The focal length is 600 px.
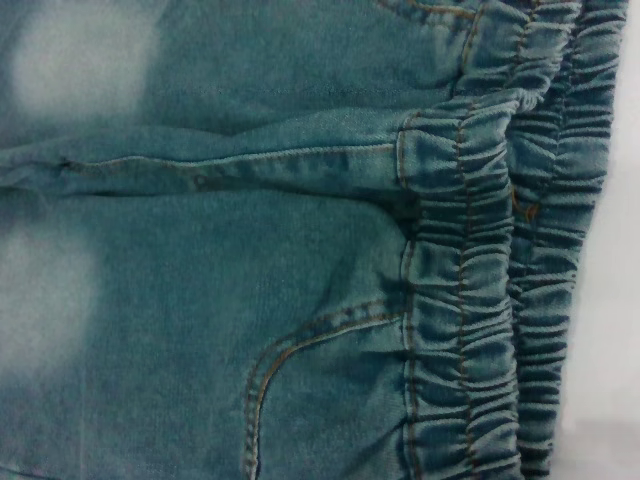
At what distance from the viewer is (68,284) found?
359 mm

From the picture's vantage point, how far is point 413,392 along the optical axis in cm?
22.6

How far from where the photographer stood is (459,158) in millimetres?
228

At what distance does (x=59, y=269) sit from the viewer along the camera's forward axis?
36.7cm

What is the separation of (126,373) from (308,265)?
12.5cm

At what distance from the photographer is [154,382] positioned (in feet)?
1.00

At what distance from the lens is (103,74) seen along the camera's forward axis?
1.301 feet

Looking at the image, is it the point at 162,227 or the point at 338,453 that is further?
the point at 162,227

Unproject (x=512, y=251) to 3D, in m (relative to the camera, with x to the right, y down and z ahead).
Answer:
(0.070, 0.003, 0.229)

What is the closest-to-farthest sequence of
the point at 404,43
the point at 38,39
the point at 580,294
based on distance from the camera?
the point at 580,294, the point at 404,43, the point at 38,39

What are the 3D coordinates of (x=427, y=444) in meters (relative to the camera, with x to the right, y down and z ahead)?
(0.036, 0.073, 0.220)

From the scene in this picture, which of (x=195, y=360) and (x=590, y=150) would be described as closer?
(x=590, y=150)

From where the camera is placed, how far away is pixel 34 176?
1.205 feet

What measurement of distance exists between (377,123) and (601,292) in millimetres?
108

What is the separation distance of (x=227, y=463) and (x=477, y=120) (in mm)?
178

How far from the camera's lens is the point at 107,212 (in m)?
0.34

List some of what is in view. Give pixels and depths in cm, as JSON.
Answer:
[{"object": "curved stitched pocket", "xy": [301, 345], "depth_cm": 25.5}]

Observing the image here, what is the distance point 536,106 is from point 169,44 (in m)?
0.23
